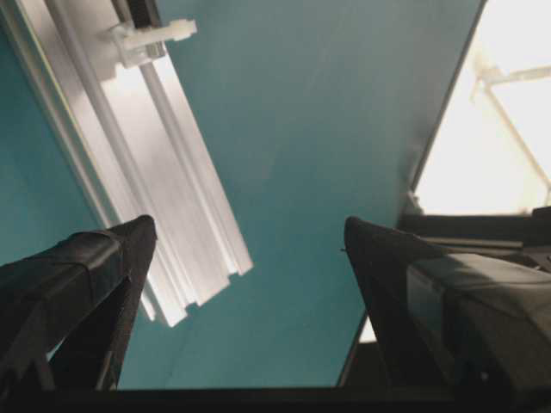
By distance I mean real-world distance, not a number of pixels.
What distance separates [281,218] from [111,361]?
0.233 meters

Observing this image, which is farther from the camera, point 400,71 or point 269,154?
point 400,71

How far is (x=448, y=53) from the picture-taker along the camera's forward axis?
0.478m

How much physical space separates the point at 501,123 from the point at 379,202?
0.685 feet

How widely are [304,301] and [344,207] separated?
0.242 feet

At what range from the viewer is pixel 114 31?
0.246 metres

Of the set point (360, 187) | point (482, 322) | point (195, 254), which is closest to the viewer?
point (482, 322)

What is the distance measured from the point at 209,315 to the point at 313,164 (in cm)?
12.4

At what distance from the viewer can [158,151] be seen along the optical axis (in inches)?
10.48

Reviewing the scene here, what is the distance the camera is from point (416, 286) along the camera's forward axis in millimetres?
107

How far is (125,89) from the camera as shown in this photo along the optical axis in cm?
25.4

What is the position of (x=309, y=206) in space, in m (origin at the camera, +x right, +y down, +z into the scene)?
(0.030, 0.003, 0.370)

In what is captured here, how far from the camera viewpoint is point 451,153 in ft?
1.584

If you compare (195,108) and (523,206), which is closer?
(195,108)

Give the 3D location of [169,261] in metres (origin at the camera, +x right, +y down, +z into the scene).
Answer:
(-0.047, 0.029, 0.271)

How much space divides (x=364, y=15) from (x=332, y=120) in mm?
89

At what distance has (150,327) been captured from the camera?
0.294 metres

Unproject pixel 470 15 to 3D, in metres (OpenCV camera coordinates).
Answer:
(0.188, -0.171, 0.501)

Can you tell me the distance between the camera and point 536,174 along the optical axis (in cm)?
59.6

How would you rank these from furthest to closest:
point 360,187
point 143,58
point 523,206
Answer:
point 523,206, point 360,187, point 143,58

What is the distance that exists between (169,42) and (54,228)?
117mm

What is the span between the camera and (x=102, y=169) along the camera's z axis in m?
0.248

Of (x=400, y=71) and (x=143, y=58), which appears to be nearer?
(x=143, y=58)
